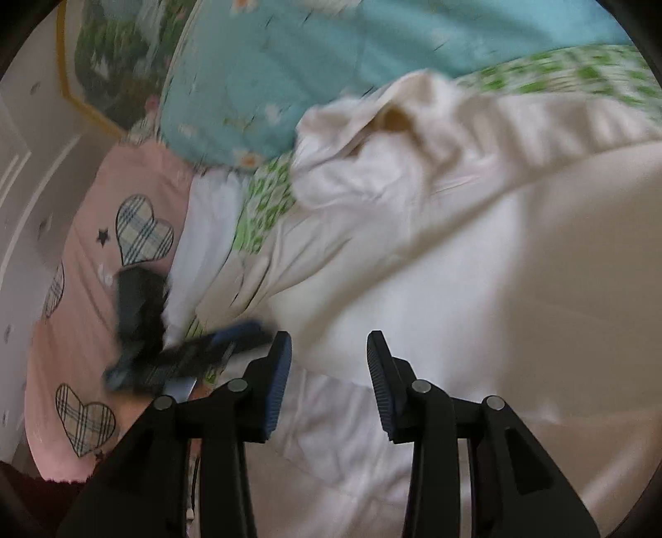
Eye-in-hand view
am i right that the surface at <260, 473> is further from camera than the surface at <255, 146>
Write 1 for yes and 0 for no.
0
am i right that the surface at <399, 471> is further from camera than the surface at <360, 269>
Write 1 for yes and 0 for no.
0
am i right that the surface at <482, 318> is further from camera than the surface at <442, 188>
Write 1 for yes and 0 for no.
0
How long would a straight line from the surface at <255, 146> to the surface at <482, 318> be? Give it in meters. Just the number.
0.515
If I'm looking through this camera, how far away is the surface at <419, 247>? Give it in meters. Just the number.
0.201
